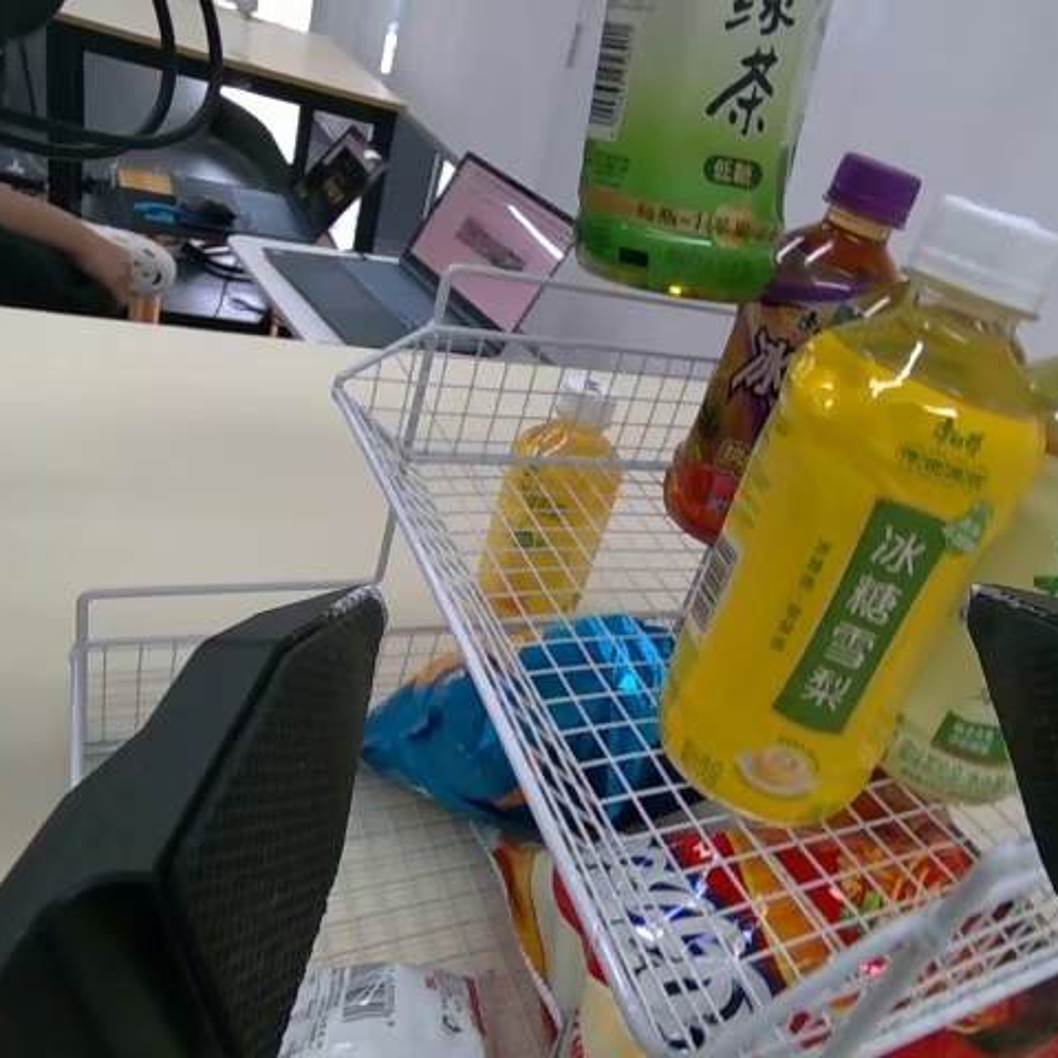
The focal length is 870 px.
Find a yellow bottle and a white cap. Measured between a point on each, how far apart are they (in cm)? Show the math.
Yellow bottle: pixel (898, 457), depth ≈ 19.2 cm
White cap: pixel (995, 254), depth ≈ 18.6 cm
Difference in the image plane ≈ 4.8 cm
Depth difference = 19.2 − 18.6 = 0.6 cm
Straight-line distance = √(difference in the image plane² + depth difference²) = √(4.8² + 0.6²) = 4.8 cm
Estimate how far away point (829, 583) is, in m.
0.21
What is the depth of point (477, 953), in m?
0.36
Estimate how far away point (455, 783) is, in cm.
35.9
